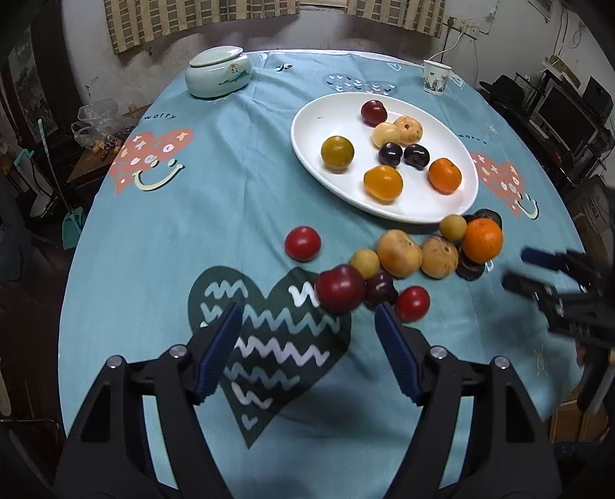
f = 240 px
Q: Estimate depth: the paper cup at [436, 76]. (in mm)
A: 389 mm
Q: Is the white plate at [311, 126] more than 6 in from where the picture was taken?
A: yes
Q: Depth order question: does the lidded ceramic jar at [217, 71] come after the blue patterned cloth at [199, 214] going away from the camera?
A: yes
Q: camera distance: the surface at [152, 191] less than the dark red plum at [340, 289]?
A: no
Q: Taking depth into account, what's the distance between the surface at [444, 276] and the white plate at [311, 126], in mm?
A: 248 mm
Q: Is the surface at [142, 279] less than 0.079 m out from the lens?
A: no
